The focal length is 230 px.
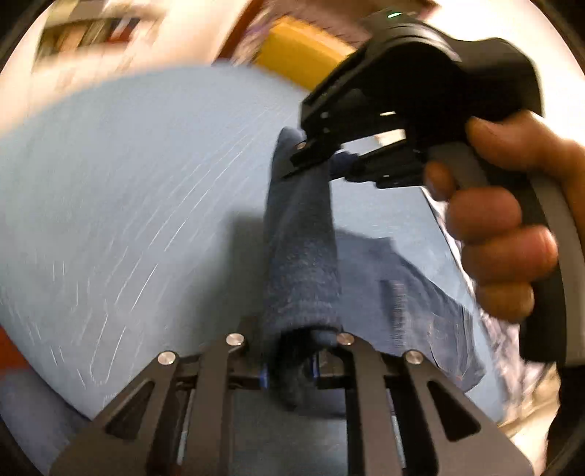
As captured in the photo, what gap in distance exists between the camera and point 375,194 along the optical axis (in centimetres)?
62.1

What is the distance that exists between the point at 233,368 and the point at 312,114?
12.1cm

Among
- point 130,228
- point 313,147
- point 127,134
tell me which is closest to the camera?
point 313,147

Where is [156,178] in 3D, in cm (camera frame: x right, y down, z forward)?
(-16.1, -7.4, 22.8)

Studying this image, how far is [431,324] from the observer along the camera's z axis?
0.307m

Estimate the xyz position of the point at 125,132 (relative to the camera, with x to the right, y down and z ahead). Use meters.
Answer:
(-0.245, -0.159, 0.236)

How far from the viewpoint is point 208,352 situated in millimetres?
69

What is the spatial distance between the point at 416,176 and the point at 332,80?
3.89 inches

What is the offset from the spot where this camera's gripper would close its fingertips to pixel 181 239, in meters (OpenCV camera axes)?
(-0.109, -0.035, 0.074)

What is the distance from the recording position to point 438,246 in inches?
28.57

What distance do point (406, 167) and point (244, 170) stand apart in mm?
262

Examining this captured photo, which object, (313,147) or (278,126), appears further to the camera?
(278,126)

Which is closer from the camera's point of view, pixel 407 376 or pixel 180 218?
pixel 407 376

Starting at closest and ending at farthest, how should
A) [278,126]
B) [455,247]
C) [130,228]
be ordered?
[130,228], [278,126], [455,247]

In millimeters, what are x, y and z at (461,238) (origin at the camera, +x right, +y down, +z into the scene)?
(67, -1, 69)

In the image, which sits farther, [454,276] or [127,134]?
[454,276]

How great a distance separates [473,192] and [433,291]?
1.243ft

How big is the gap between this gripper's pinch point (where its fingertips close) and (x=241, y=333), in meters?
0.048

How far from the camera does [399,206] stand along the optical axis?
70.0cm

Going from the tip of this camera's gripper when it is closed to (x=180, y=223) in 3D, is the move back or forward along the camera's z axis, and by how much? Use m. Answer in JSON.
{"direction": "forward", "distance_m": 0.083}

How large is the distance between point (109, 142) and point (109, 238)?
0.534 ft

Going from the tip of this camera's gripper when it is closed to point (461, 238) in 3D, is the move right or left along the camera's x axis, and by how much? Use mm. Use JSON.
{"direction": "right", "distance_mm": 68}

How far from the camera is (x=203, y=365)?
61 mm

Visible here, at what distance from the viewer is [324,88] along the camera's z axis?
0.090 meters

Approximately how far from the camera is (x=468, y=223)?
0.063 meters

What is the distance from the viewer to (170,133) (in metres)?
0.292

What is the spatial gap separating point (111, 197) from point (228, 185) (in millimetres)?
160
